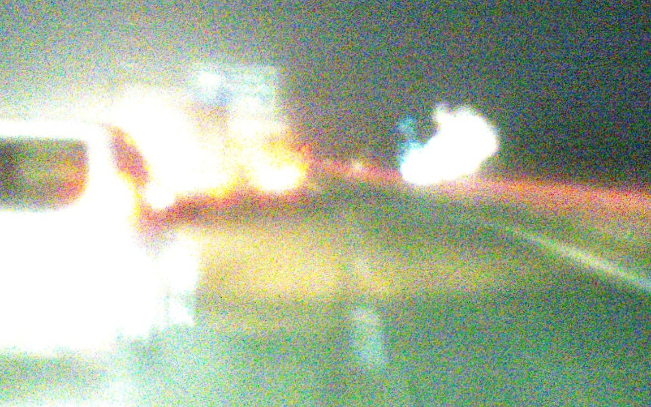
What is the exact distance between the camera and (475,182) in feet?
255

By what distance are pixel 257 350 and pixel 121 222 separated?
4338 mm

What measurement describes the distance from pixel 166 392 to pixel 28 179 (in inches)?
76.5

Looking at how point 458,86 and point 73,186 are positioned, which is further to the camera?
point 458,86

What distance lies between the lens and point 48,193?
1140 cm

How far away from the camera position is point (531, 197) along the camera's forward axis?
77.7 metres

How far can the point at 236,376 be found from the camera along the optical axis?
43.9 feet

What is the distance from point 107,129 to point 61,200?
945 millimetres

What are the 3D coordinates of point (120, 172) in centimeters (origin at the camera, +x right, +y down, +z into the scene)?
(-127, -19, 1204)

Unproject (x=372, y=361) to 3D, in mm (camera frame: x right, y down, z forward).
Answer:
(357, 1191, 14716)

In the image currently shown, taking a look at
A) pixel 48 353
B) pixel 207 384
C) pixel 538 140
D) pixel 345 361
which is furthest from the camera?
pixel 538 140

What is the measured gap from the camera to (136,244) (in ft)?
40.1

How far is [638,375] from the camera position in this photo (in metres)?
14.0

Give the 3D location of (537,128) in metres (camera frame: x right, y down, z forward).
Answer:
(8.47, -2.99, 77.41)

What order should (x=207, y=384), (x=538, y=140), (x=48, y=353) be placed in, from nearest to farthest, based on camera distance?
1. (x=48, y=353)
2. (x=207, y=384)
3. (x=538, y=140)

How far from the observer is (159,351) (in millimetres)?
11532

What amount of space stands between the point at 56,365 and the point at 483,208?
66905 millimetres

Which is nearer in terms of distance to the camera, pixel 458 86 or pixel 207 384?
pixel 207 384

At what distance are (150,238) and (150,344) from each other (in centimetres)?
124

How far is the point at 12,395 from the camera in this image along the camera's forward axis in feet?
36.8

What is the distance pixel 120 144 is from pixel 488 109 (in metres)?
65.8

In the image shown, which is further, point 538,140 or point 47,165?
point 538,140

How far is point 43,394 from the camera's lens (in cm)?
1135
